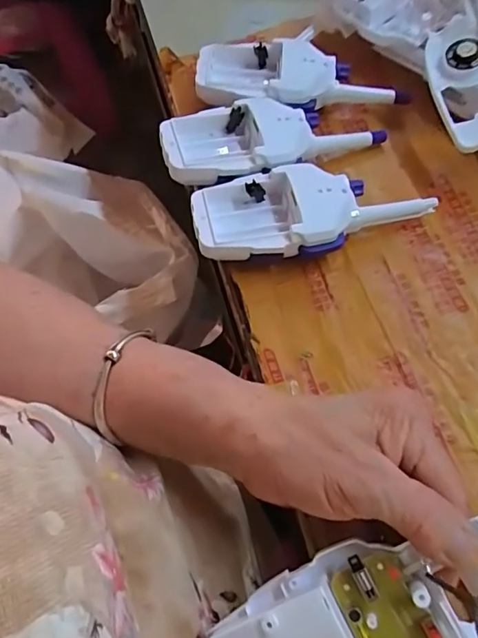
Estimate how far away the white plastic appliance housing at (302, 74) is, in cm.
39.3
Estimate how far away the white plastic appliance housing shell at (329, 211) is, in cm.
34.4
